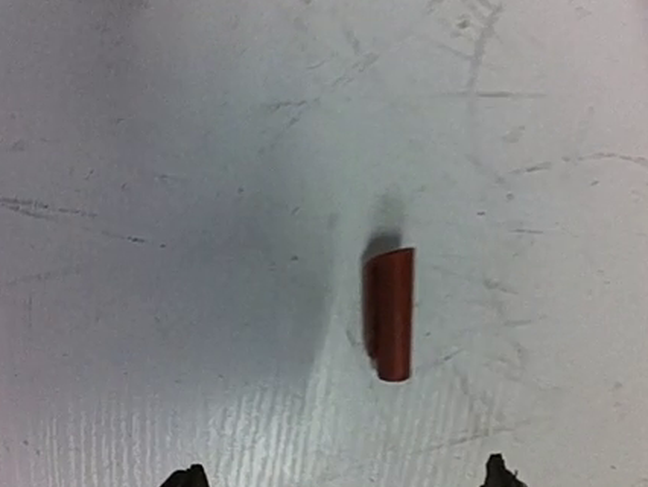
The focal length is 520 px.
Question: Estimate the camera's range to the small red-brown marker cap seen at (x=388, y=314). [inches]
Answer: 6.2 in

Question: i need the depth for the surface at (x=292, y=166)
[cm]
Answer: 15.4 cm

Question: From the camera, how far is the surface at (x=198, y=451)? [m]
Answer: 0.151 m

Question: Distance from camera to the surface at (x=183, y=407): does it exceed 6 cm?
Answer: Yes

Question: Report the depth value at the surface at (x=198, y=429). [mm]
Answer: 150 mm

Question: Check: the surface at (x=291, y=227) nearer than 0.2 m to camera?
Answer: Yes

